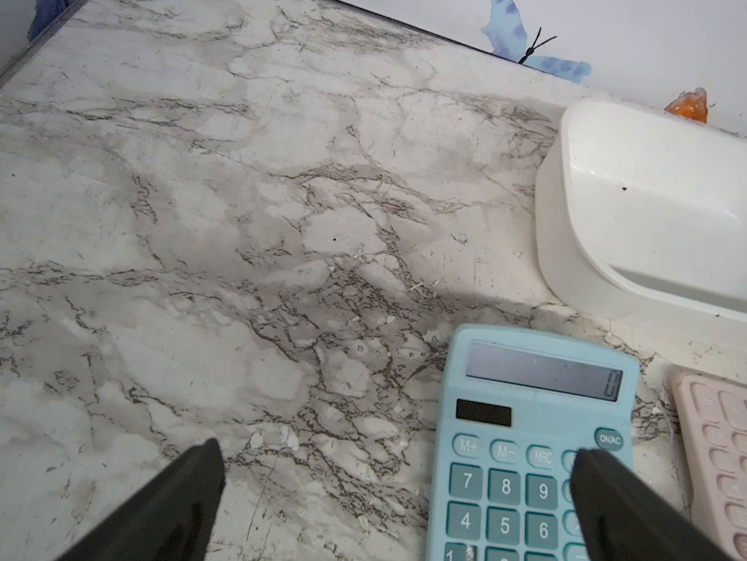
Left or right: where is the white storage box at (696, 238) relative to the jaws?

right

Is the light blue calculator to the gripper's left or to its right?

right

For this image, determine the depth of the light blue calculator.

225 mm

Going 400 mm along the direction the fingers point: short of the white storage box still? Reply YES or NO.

NO

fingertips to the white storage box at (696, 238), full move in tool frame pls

right 272 mm; down 58 mm; forward 248 mm

